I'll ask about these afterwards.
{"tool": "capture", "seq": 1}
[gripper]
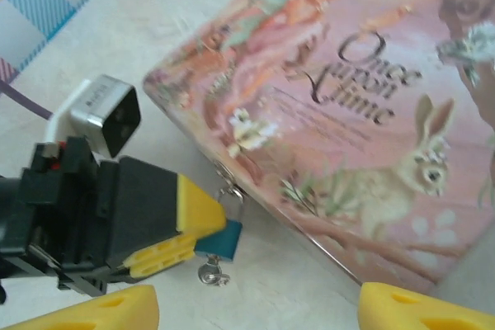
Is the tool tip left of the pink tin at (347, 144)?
yes

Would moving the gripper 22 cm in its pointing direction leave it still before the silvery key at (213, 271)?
no

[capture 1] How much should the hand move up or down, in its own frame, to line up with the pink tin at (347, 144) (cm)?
Target offset 1.5 cm up.

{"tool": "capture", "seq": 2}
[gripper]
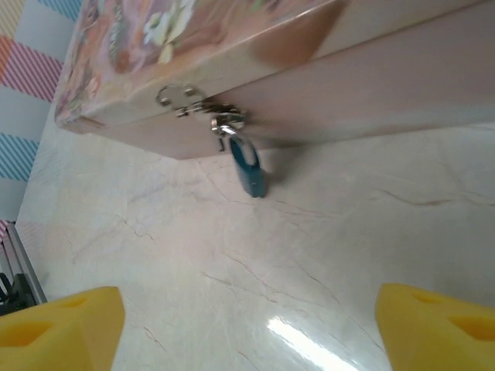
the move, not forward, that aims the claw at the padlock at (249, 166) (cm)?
Approximately 0.1 cm right and 1.7 cm up.

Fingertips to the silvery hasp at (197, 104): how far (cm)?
Around 7.5 cm, I'd say.

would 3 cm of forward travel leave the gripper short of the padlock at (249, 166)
yes

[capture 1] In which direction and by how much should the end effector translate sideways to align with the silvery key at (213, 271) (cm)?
About 3.2 cm left, I think.

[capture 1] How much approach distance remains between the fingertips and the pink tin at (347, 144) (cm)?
9.0 cm in the pointing direction.

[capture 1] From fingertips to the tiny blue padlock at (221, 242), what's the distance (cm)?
12.1 cm in a straight line.

